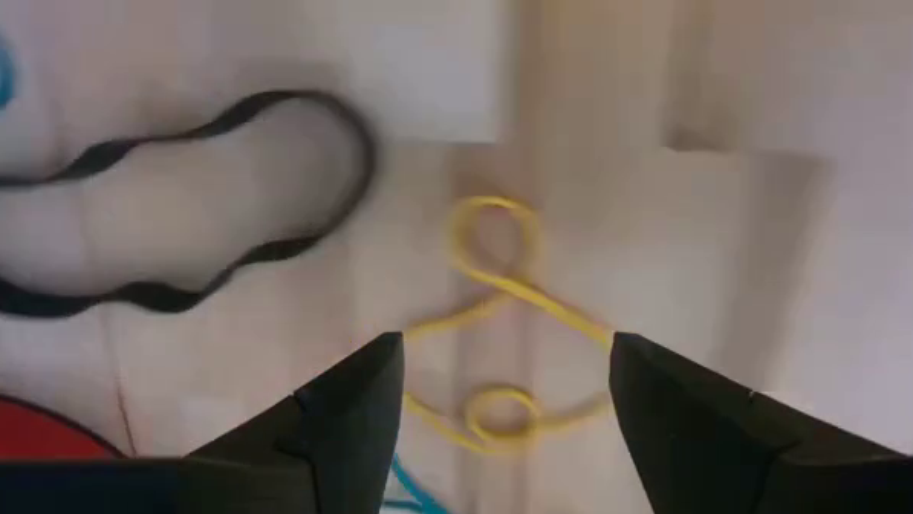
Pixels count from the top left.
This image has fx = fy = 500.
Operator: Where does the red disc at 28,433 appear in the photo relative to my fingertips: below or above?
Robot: below
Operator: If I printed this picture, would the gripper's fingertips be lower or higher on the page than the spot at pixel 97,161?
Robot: lower
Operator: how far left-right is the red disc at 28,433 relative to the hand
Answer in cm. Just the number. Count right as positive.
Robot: -17.5
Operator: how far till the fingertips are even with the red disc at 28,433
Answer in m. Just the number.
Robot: 0.055
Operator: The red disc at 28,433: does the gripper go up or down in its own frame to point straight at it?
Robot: down
